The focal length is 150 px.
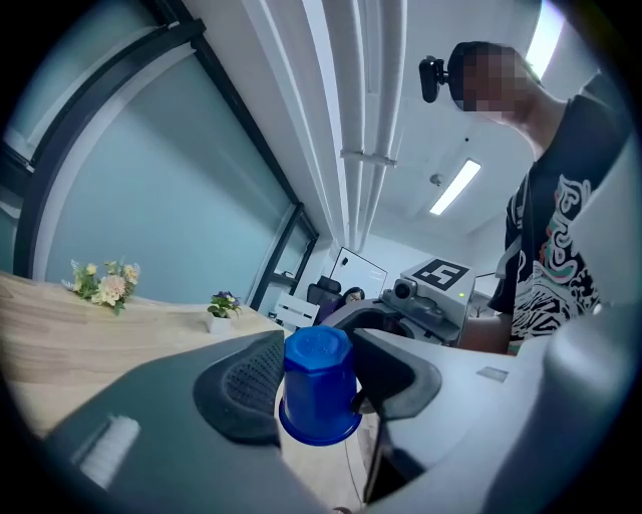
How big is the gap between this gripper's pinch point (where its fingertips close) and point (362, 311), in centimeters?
6.7

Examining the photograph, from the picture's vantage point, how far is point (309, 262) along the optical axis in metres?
2.45

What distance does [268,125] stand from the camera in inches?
29.82

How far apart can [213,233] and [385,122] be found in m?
1.29

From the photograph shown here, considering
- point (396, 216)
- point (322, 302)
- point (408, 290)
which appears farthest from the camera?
point (396, 216)

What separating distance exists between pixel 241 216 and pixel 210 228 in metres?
0.27

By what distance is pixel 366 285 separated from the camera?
8.266 ft

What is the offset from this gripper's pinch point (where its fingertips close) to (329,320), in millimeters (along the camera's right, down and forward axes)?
(2, 19, 46)

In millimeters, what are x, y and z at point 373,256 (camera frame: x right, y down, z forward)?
(1151, 37, 3173)

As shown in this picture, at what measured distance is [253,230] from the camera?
122.9 cm

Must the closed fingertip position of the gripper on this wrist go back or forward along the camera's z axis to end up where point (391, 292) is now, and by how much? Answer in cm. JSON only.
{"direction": "forward", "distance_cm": 6.2}

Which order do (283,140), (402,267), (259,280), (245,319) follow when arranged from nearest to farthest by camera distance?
(245,319) → (283,140) → (259,280) → (402,267)

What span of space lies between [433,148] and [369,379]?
2.58 meters

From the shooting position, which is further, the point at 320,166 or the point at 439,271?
the point at 320,166

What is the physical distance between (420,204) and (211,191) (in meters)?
3.34

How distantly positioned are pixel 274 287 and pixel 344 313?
1.88 meters

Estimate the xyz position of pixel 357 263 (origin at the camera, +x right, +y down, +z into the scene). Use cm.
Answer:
(62.5, 14.8, 251.0)

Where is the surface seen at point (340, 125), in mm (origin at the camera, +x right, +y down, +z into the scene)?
(143, -930, 888)

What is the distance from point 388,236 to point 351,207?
1.87 metres

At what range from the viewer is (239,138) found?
763mm

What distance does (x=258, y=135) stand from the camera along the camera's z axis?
0.82 metres

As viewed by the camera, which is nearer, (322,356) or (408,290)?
(322,356)

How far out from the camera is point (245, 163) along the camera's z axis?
897 millimetres

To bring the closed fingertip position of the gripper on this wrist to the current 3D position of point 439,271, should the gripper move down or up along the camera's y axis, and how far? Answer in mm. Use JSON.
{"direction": "up", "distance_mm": 33}

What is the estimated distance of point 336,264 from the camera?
2.40 metres

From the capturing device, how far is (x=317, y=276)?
2.38 m
